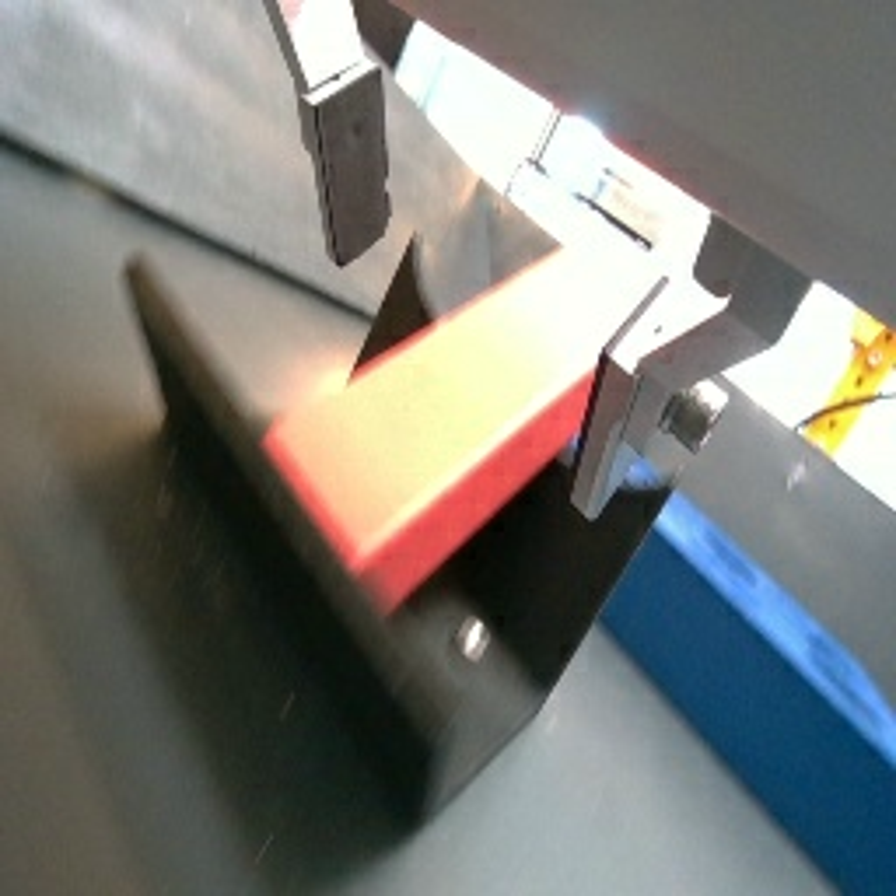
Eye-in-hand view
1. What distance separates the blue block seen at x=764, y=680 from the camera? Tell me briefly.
About 24.7 cm.
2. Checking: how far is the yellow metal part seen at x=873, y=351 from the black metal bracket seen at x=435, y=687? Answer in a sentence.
The distance is about 63.5 cm.
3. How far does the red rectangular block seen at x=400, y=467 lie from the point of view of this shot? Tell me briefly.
13.3 cm or so.
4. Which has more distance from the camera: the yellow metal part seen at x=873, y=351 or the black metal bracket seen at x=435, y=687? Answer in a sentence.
The farther one is the yellow metal part.
